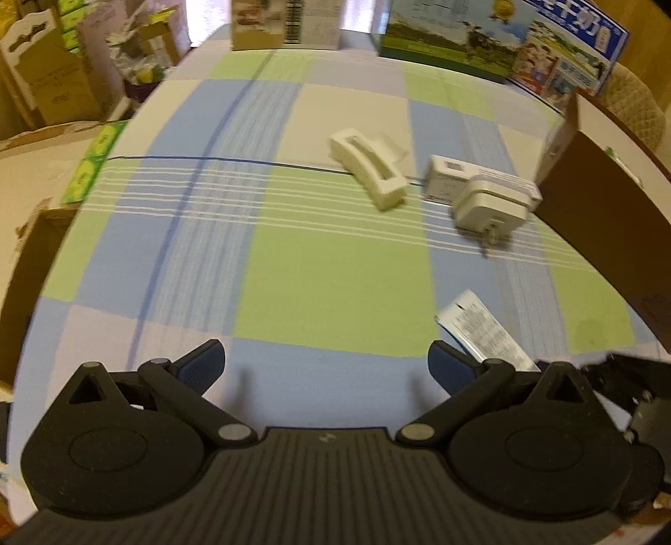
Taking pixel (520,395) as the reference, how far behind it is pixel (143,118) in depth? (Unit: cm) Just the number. 23.7
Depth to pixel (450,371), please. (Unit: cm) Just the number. 11.3
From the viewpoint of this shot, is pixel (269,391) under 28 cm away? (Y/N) Y
